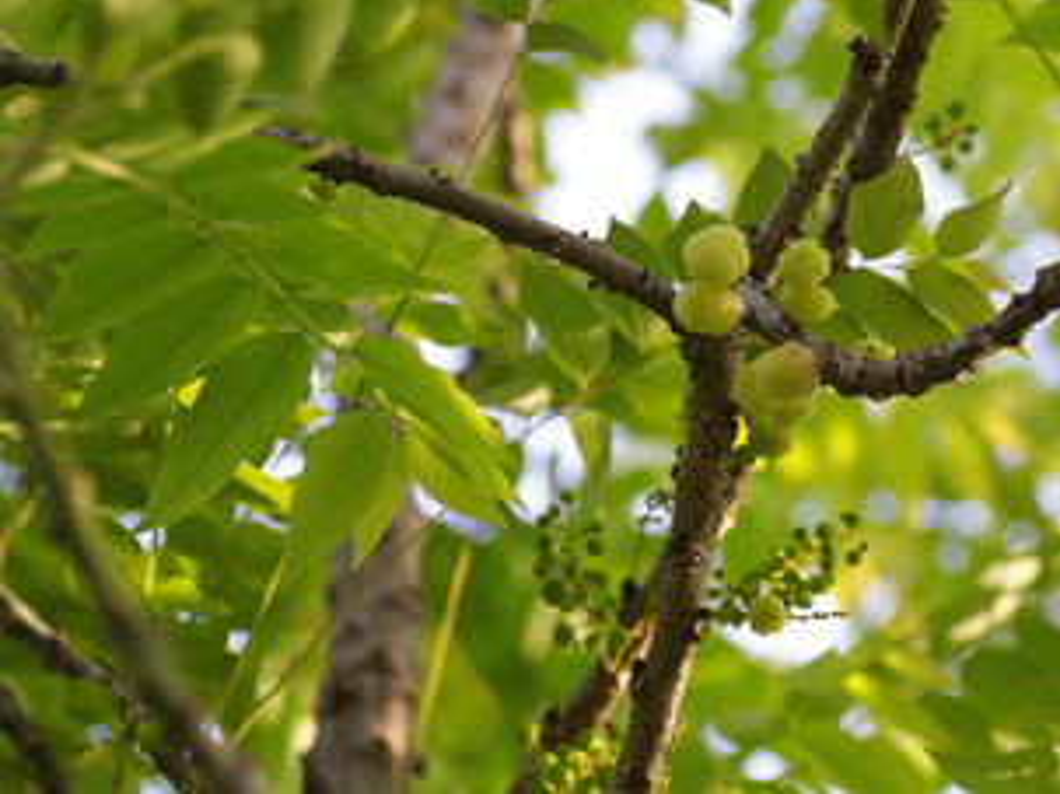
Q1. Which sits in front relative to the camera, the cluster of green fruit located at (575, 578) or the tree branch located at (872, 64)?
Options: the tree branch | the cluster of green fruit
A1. the tree branch

